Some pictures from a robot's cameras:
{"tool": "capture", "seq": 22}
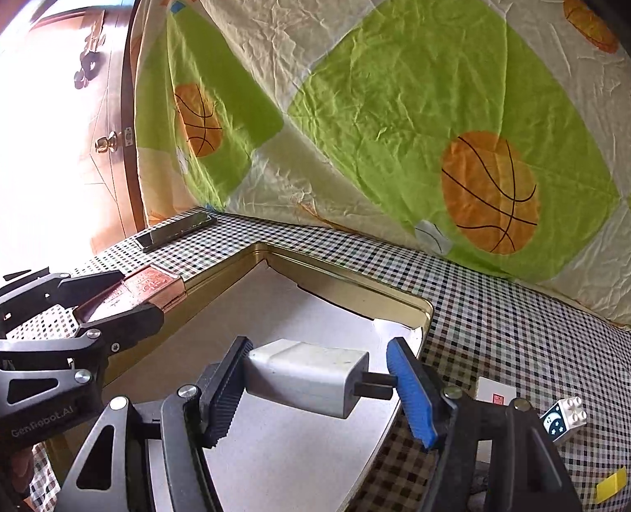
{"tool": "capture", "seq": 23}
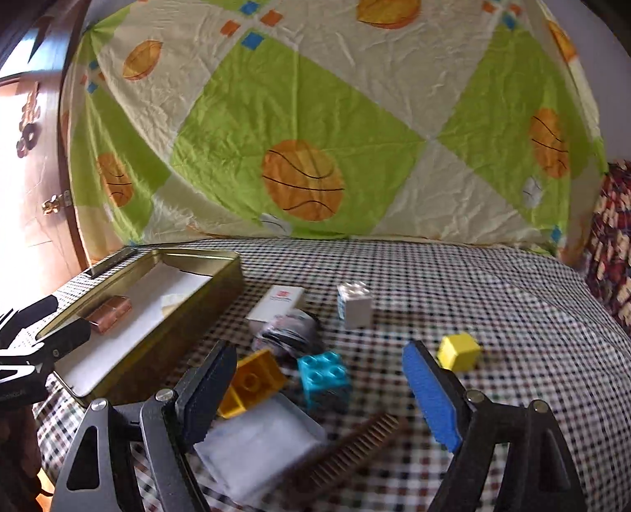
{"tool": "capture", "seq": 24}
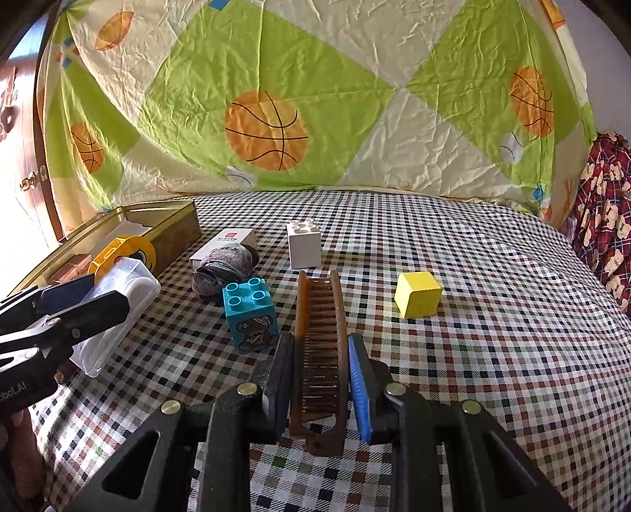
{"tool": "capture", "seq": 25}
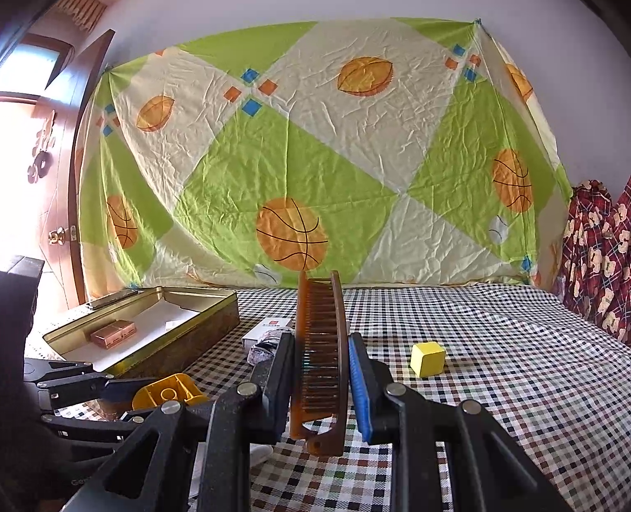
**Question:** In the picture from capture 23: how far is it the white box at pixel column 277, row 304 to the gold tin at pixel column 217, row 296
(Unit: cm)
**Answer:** Straight-line distance, the white box at pixel column 277, row 304 to the gold tin at pixel column 217, row 296: 8.0 cm.

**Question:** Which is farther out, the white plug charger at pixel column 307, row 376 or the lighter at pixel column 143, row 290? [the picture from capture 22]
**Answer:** Of the white plug charger at pixel column 307, row 376 and the lighter at pixel column 143, row 290, the one farther from the camera is the lighter.

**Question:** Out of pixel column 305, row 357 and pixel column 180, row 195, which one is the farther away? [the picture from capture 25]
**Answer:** Of pixel column 305, row 357 and pixel column 180, row 195, the more distant from the viewpoint is pixel column 180, row 195.

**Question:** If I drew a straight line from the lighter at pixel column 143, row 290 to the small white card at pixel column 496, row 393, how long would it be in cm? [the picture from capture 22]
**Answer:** In the real scene, the lighter at pixel column 143, row 290 and the small white card at pixel column 496, row 393 are separated by 25.8 cm, point to point.

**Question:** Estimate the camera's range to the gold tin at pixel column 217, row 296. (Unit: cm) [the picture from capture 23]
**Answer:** The picture puts the gold tin at pixel column 217, row 296 at a depth of 28.9 cm.

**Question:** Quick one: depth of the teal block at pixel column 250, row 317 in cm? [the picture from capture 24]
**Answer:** The distance between the lens and the teal block at pixel column 250, row 317 is 15.0 cm.

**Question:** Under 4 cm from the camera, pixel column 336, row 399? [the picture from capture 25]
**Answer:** no

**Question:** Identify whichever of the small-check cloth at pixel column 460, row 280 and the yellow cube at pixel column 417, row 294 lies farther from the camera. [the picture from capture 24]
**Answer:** Comparing the small-check cloth at pixel column 460, row 280 with the yellow cube at pixel column 417, row 294, the object at greater depth is the small-check cloth.

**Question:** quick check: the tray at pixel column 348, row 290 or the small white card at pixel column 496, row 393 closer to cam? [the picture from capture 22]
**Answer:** Between the tray at pixel column 348, row 290 and the small white card at pixel column 496, row 393, the one more in the foreground is the small white card.

